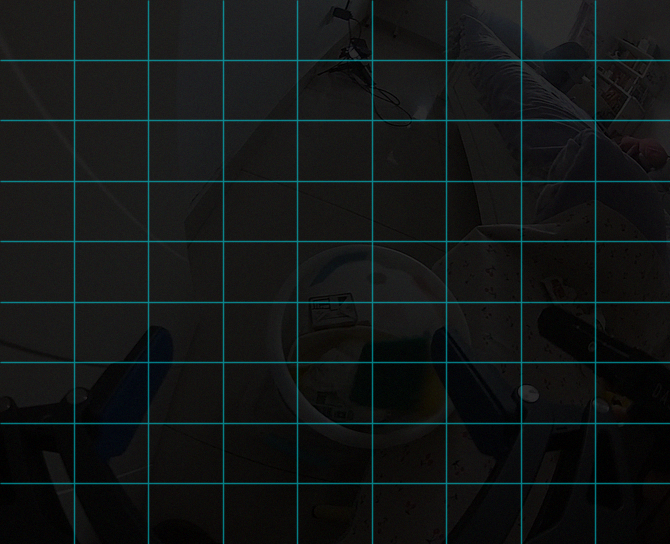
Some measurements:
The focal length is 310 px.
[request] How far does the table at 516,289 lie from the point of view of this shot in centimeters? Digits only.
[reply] 33.4
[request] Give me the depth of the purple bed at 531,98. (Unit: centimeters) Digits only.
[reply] 61.1
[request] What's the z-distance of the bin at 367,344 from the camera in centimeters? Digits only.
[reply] 27.4
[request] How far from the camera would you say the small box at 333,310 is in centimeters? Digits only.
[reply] 32.7
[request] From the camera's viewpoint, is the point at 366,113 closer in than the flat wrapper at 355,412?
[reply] No
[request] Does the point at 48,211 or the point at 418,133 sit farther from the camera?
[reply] point at 418,133
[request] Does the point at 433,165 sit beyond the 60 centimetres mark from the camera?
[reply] Yes
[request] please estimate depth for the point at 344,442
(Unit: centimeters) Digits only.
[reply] 20.7
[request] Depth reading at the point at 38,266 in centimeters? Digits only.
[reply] 8.5
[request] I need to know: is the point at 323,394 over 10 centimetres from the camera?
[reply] Yes
